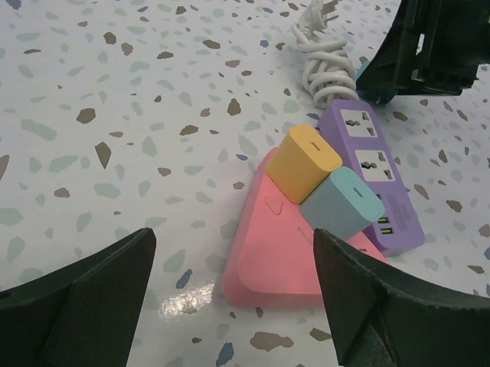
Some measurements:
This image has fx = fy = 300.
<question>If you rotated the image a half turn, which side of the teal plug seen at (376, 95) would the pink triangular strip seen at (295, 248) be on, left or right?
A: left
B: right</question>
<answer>B</answer>
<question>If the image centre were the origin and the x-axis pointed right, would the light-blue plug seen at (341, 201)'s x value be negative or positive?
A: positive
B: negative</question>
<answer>A</answer>
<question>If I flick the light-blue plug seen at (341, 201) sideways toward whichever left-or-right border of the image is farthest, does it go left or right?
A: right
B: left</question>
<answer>B</answer>
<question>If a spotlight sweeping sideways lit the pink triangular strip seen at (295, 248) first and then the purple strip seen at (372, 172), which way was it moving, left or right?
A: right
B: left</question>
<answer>A</answer>
